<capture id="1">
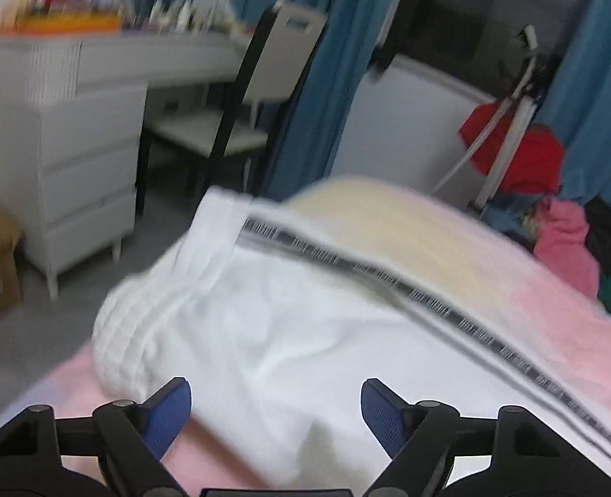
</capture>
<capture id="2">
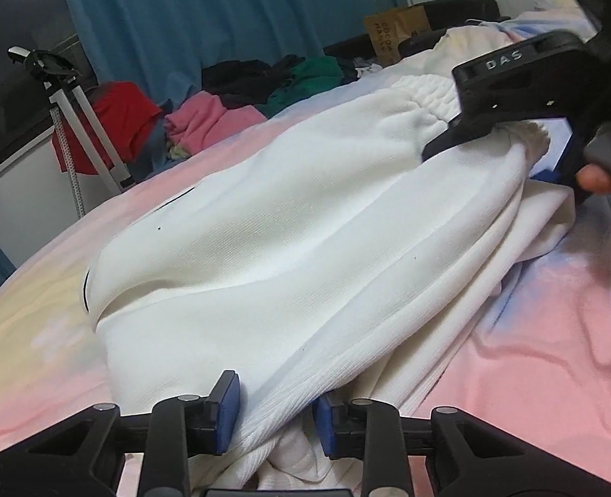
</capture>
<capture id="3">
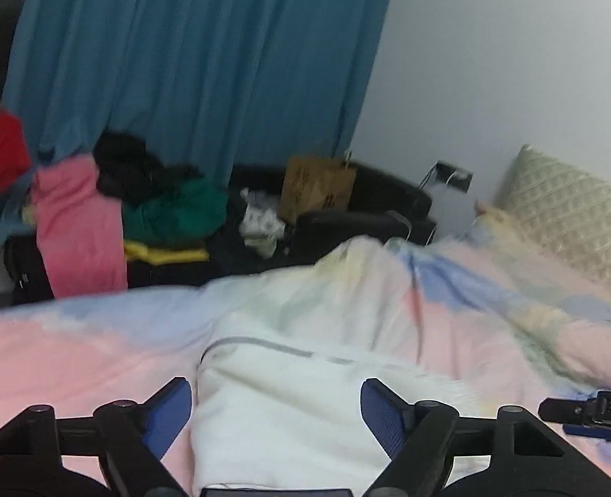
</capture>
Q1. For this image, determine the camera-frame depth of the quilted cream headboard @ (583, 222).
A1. 45.3 inches

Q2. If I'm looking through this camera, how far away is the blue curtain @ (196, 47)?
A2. 54.1 inches

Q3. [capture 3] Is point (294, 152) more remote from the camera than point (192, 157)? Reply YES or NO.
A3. YES

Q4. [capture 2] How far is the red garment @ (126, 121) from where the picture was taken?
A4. 46.0 inches

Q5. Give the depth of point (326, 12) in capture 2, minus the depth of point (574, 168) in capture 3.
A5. 16.3 inches

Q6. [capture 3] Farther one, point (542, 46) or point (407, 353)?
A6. Point (542, 46)

